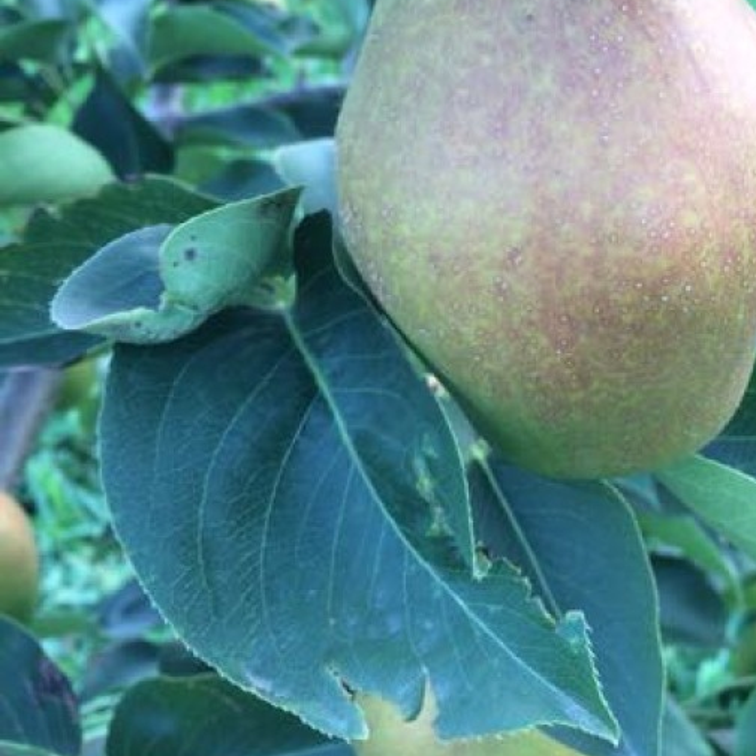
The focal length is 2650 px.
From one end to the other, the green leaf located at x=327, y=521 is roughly 93 millimeters.
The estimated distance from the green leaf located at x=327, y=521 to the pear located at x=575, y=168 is 83 millimeters.
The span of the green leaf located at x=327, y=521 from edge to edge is 55 millimeters.
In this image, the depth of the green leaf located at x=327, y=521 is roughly 425 millimeters.
